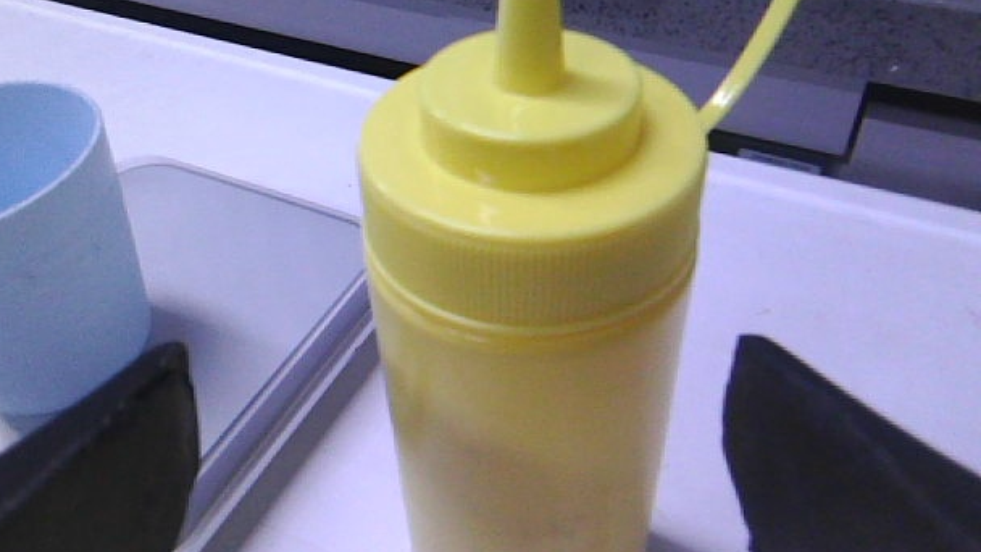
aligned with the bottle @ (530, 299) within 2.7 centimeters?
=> yes
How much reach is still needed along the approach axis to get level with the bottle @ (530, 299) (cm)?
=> 1.6
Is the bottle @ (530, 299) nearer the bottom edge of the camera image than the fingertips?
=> no
